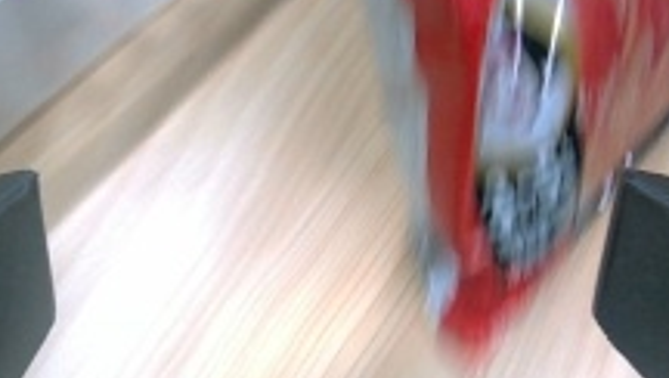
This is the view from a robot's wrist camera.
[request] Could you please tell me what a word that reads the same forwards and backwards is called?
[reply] A word that reads the same forwards and backwards is called a palindrome.
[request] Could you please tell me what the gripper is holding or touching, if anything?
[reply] The gripper doesn't appear to be holding anything, as its jaws are wide apart.
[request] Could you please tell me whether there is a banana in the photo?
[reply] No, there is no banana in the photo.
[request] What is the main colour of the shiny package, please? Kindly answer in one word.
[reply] Red
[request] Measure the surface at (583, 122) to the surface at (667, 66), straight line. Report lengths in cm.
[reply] Approximately 4.6 cm.
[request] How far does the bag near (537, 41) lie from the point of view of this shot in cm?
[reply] Approximately 15.5 cm.
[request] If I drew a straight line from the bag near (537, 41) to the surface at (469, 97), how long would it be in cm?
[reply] Approximately 2.1 cm.
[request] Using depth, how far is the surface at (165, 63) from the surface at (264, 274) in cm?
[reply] Approximately 8.8 cm.
